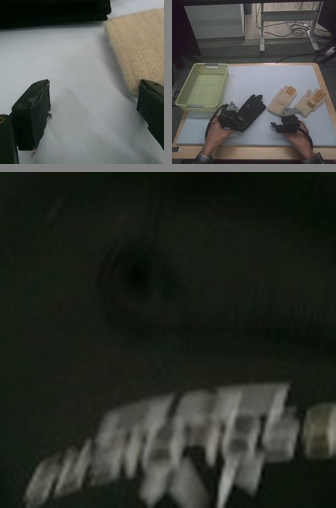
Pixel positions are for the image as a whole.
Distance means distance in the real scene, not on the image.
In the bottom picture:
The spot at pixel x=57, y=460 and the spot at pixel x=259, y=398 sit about 2.8 centimeters from each other.
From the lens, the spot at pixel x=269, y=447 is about 9.1 centimeters away.
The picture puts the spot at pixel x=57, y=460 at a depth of 9.3 centimeters.
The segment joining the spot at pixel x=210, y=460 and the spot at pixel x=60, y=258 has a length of 4.8 centimeters.
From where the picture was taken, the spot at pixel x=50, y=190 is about 12.7 centimeters away.
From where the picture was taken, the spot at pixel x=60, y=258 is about 11.9 centimeters away.
